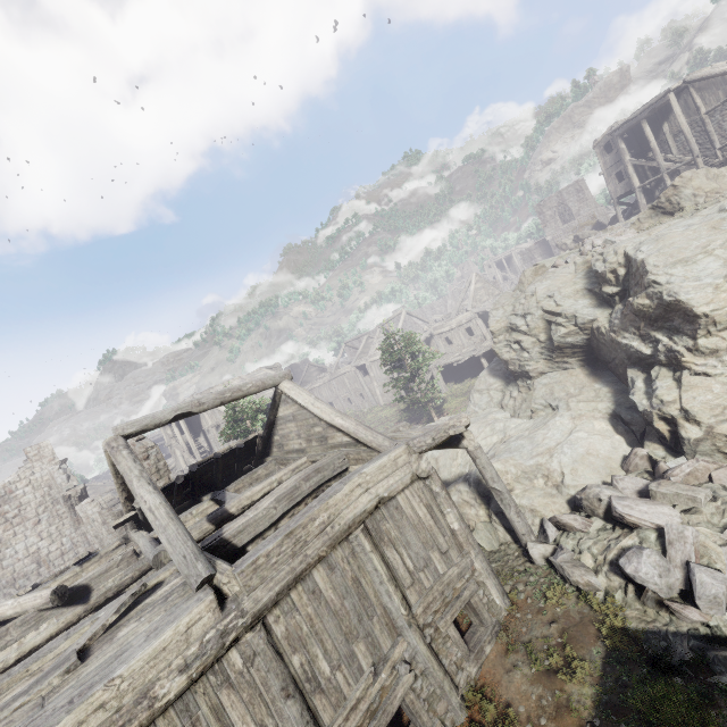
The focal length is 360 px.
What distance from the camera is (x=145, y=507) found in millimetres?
7230

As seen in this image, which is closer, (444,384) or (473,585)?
(473,585)

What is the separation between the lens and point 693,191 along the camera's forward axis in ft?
46.4

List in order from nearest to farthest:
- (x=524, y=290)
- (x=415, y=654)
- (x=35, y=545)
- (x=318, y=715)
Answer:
(x=318, y=715) → (x=415, y=654) → (x=524, y=290) → (x=35, y=545)

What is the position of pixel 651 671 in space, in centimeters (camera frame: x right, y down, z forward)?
(507, 544, 641)

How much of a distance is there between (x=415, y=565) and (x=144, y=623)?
4.95 meters

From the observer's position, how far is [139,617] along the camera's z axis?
19.8 ft

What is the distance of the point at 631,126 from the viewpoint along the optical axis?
101 ft

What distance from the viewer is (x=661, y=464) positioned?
30.3 feet

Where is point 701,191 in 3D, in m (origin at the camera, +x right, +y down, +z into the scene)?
(13.15, -6.70, 14.15)

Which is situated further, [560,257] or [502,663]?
[560,257]

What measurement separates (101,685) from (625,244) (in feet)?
53.1

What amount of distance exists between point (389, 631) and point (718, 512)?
7.18 m

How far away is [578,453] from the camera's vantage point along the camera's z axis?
11.4m

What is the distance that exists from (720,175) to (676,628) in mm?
16490

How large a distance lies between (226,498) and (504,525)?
8614 mm

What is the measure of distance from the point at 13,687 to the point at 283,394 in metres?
8.00

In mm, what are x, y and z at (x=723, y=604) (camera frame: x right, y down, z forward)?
(6240, 4189, 6309)

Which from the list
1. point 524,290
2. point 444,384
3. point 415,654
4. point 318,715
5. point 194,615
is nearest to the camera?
point 194,615

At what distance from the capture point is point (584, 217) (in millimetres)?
45844

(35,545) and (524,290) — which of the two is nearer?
(524,290)

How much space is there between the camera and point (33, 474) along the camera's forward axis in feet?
73.6

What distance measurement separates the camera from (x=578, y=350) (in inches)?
554
